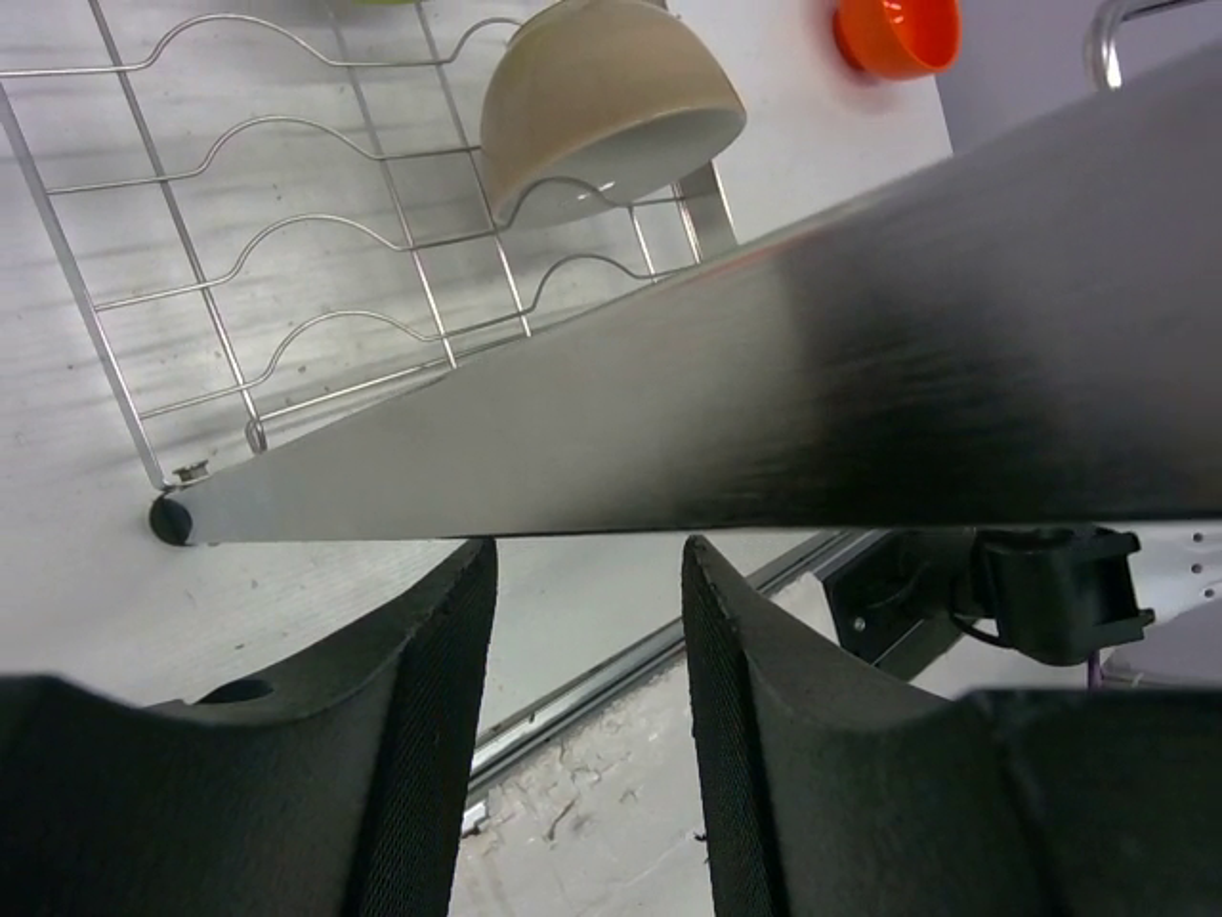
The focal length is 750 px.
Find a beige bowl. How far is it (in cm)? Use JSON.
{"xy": [608, 96], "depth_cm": 27.0}
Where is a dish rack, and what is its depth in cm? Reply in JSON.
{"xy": [231, 354], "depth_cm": 30.6}
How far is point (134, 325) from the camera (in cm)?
28.7
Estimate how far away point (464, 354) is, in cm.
36.9
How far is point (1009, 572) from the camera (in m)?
0.454
